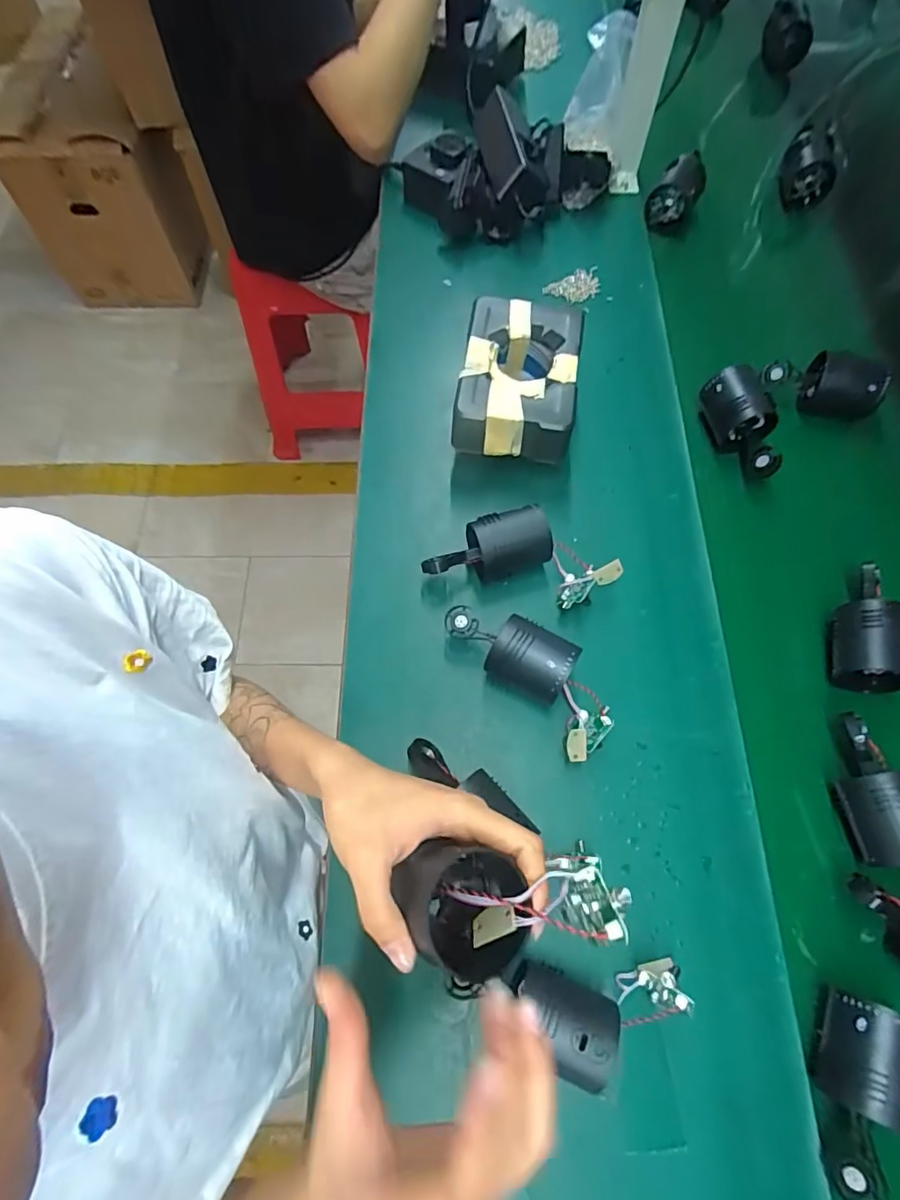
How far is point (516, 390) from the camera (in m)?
0.494
